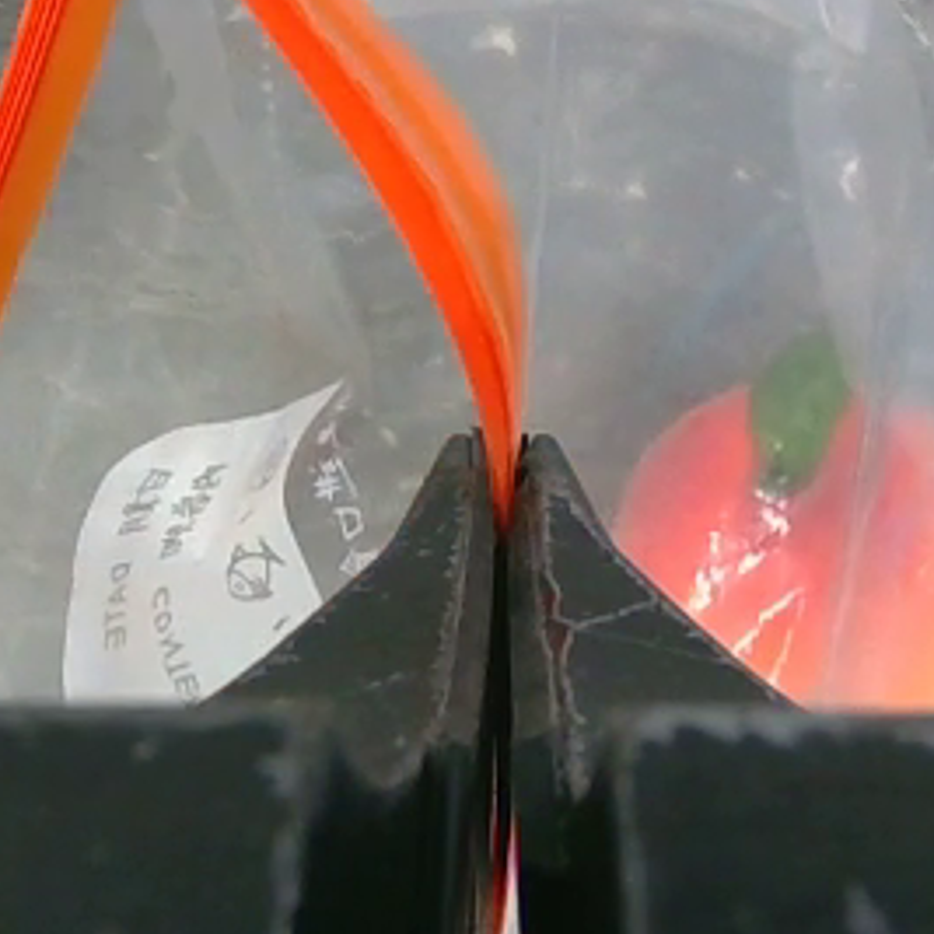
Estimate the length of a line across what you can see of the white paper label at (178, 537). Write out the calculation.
Actual size ≈ 4.6 cm
Edges: (81, 528), (297, 549)
Size in the image = √((297 − 81)² + (549 − 528)²) = 217 px
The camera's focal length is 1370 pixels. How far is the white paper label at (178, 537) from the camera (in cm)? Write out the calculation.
Depth = focal length × actual size ÷ size in the image = 1370 × 4.6 ÷ 217 = 29.0 cm
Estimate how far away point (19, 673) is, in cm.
28.5
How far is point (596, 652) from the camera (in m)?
0.09
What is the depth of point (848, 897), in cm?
3.1
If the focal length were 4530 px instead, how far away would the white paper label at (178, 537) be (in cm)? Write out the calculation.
Depth = focal length × actual size ÷ size in the image = 4530 × 4.6 ÷ 217 = 96.0 cm
